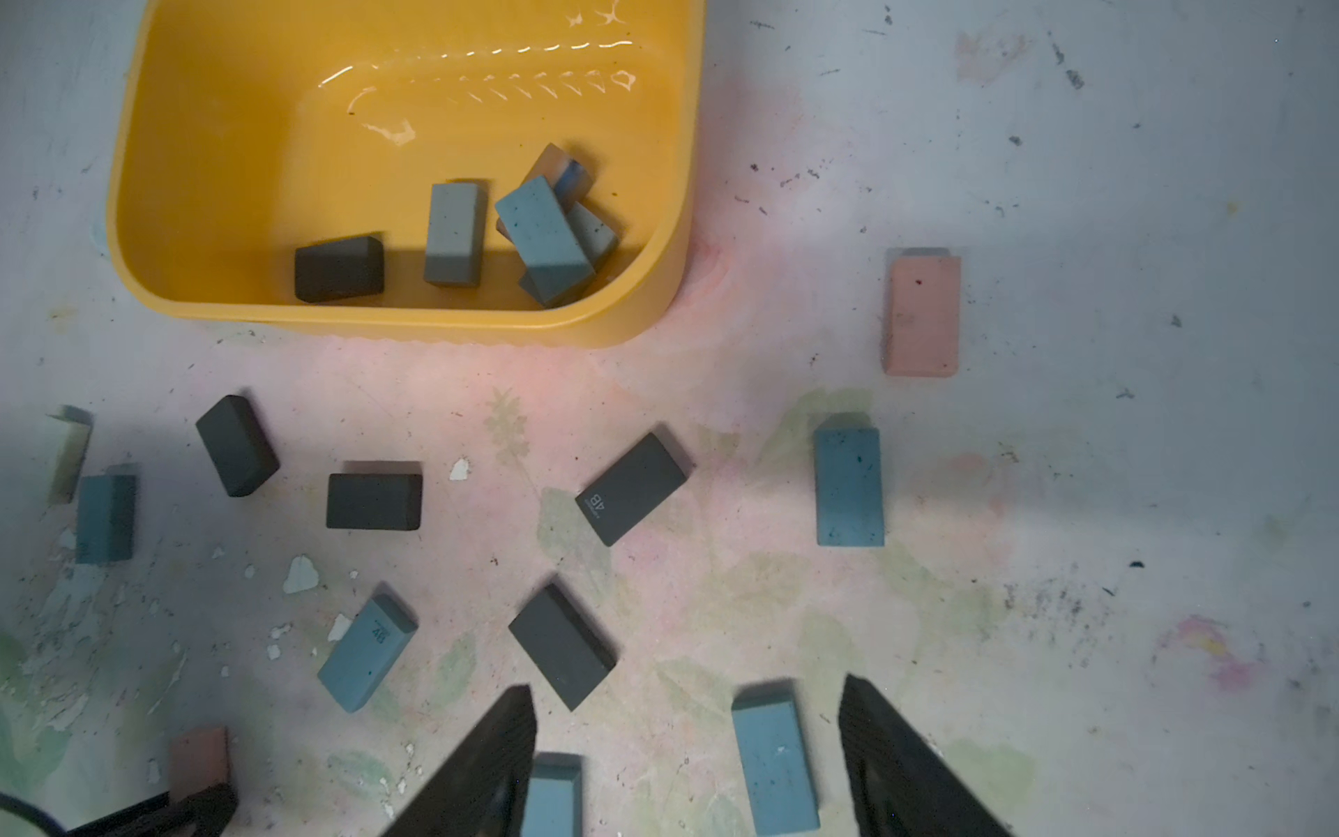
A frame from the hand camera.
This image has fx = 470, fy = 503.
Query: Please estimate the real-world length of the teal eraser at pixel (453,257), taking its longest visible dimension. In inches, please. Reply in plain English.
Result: Taking its longest dimension, the teal eraser at pixel (453,257) measures about 1.8in.
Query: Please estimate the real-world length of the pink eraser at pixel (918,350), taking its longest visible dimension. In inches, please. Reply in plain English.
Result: Taking its longest dimension, the pink eraser at pixel (918,350) measures about 1.8in.
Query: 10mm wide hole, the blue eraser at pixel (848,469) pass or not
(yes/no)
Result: no
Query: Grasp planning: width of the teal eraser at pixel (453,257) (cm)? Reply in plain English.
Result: To grasp the teal eraser at pixel (453,257), the gripper must open about 2.7cm.
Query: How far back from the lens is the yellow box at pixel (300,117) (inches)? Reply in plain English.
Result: Relative to the camera, the yellow box at pixel (300,117) sits at a depth of 10.0in.
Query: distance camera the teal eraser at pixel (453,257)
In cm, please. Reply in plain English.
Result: The teal eraser at pixel (453,257) appears at a camera distance of 22.4cm.
